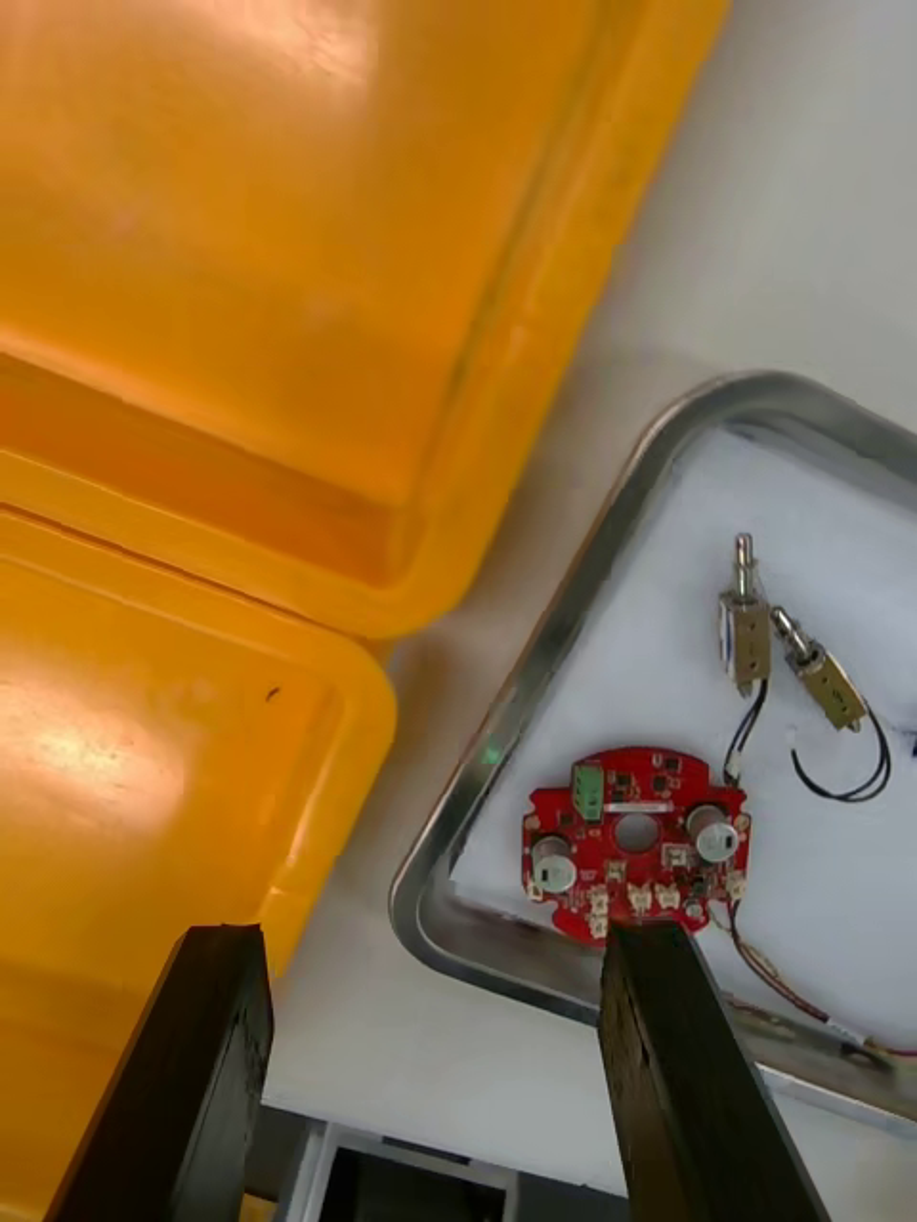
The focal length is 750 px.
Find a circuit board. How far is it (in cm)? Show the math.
Pixel: (621, 833)
Edges: (521, 859), (750, 826)
Size in pixels = √((750 − 521)² + (859 − 826)²) = 231 px
Physical size ≈ 9.3 cm
Depth = focal length × physical size / size in pixels = 750 × 9.3 / 231 = 30.2 cm
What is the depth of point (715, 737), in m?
0.293
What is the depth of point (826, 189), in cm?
22.9
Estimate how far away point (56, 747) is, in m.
0.297
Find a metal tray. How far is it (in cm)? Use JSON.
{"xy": [425, 909], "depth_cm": 30.1}
